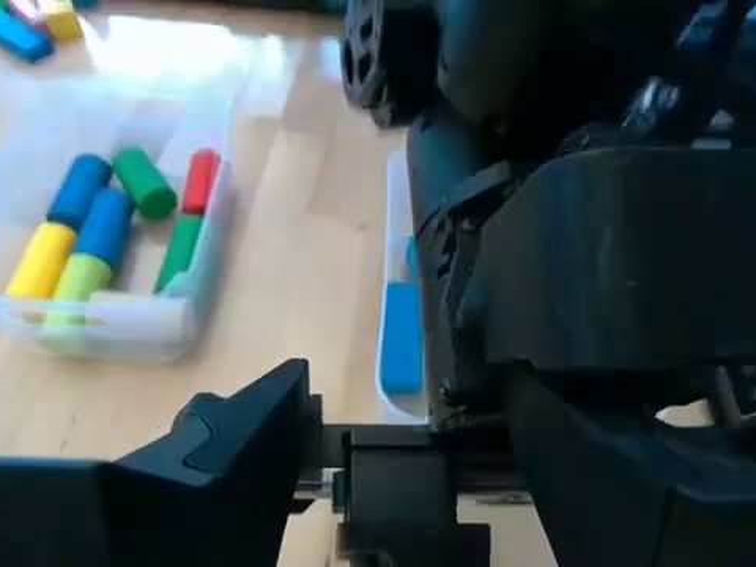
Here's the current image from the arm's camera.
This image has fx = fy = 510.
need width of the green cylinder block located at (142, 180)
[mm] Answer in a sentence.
The real width of the green cylinder block located at (142, 180) is roughly 30 millimetres.
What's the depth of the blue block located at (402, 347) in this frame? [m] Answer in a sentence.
From the lens, the blue block located at (402, 347) is about 0.34 metres away.
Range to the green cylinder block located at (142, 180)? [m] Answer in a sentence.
The range from the camera to the green cylinder block located at (142, 180) is 0.41 metres.
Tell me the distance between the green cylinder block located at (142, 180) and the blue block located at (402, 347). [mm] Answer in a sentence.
The Euclidean distance from the green cylinder block located at (142, 180) to the blue block located at (402, 347) measures 247 millimetres.
